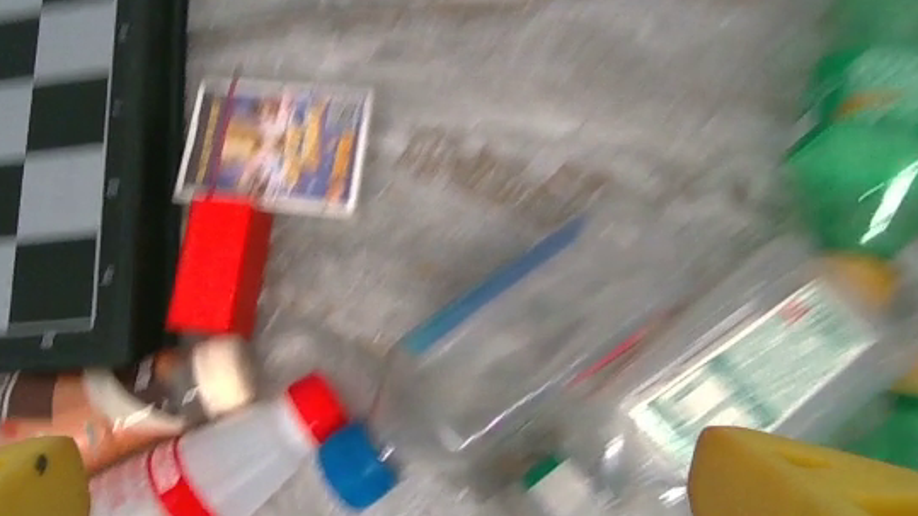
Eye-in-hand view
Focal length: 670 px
Q1. If a sheet were pulled sideways across the picture so it covered the white bottle @ (166, 506) before the red cap @ (314, 399), which side would it come from, right or left?
A1. left

Q2. Which direction, left or right, in the image should the white bottle @ (166, 506) be carried to place it onto the red cap @ (314, 399)?
A2. right

